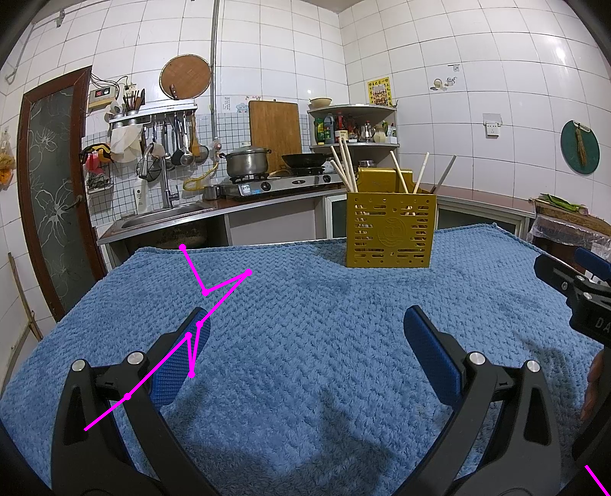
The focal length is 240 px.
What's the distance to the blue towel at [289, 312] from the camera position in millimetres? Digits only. 289
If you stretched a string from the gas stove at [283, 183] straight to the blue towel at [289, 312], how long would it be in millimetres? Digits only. 1060
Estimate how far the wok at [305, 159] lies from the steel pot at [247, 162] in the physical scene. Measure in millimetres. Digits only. 404
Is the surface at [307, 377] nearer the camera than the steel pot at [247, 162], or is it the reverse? surface at [307, 377]
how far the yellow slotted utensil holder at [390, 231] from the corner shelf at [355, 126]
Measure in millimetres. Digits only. 1788
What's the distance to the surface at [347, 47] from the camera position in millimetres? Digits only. 1794
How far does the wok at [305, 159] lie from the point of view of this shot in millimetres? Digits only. 1461
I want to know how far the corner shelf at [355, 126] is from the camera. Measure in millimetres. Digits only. 1830
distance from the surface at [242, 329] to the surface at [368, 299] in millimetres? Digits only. 167
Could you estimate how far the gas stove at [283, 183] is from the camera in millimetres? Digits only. 1259
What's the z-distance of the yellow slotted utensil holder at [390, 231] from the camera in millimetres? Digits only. 372
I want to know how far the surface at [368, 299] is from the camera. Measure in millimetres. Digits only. 304
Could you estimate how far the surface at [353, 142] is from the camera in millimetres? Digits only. 1754
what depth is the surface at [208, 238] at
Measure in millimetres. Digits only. 1142
